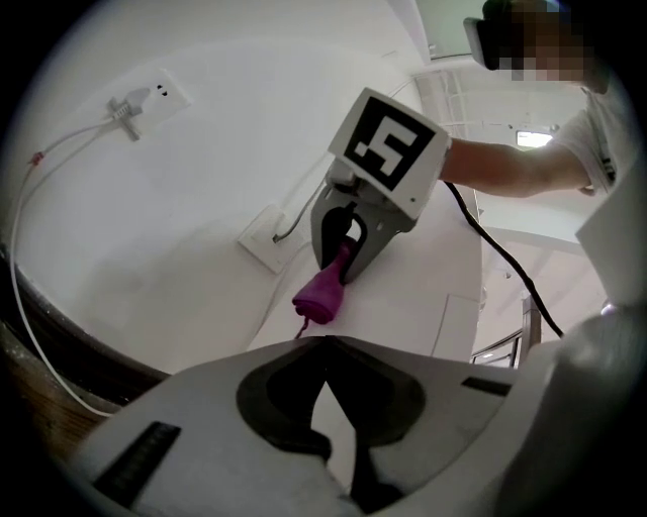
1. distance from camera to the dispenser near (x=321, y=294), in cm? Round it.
Approximately 16cm.
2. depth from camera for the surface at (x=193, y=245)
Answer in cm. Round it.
Approximately 16cm.
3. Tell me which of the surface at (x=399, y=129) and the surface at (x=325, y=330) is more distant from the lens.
The surface at (x=325, y=330).
